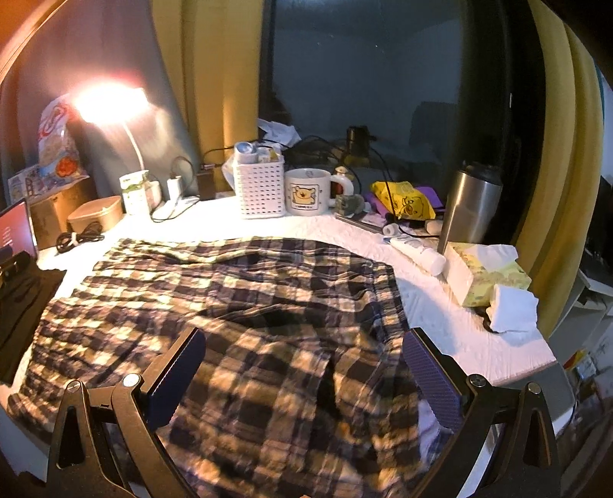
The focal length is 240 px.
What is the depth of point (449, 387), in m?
0.061
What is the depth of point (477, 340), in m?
0.207
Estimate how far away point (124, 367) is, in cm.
14.5
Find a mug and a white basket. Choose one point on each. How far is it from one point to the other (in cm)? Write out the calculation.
Mug: pixel (307, 185), depth ≈ 43.8 cm
White basket: pixel (258, 184), depth ≈ 42.2 cm
Offset across the image ≈ 9.2 cm
Depth offset = 43.8 - 42.2 = 1.6 cm
Total distance = √(offset across the image² + depth offset²) = √(9.2² + 1.6²) = 9.3 cm
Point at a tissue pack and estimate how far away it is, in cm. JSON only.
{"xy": [471, 282], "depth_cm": 22.8}
